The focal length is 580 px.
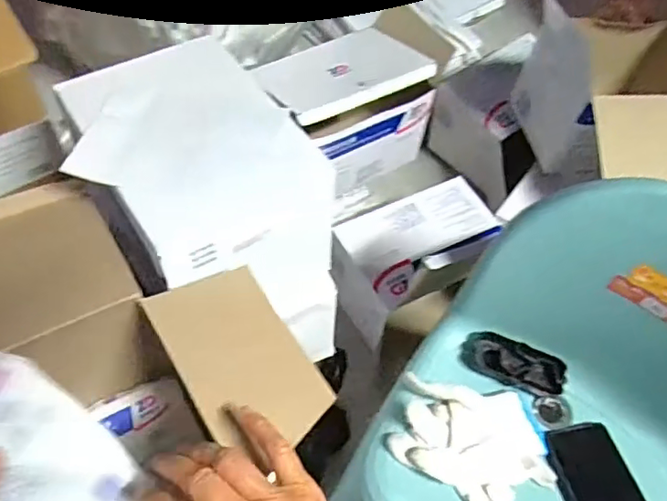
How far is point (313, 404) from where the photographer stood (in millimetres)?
446

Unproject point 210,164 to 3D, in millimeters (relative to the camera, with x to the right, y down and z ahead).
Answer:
(-121, -85, 569)

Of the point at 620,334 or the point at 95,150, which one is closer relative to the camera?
the point at 95,150

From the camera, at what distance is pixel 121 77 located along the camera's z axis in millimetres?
598

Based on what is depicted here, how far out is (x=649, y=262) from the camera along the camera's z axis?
593mm

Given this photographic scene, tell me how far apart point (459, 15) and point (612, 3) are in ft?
0.992

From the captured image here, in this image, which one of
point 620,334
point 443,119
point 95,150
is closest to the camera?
point 95,150

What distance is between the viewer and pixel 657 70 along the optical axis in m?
1.011

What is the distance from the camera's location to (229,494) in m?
0.349

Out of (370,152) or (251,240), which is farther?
(370,152)

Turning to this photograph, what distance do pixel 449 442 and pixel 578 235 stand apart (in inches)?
10.39

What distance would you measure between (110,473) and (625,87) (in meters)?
1.065

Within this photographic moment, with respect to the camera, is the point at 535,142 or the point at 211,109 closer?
the point at 211,109

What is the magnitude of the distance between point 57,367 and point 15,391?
0.149m

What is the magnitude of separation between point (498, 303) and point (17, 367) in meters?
0.510

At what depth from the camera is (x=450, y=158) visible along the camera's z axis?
45.91 inches

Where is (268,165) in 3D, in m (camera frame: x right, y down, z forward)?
(-0.065, -0.084, 0.575)

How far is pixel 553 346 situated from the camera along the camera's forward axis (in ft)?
2.237

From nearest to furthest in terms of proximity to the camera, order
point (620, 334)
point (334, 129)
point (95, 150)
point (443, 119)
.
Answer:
point (95, 150) → point (620, 334) → point (334, 129) → point (443, 119)

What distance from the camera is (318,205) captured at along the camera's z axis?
0.586 metres

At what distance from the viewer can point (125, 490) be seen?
1.333ft

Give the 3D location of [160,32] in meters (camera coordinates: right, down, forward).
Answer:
(-0.269, -0.338, 0.894)

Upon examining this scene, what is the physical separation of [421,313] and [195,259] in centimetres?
59.1
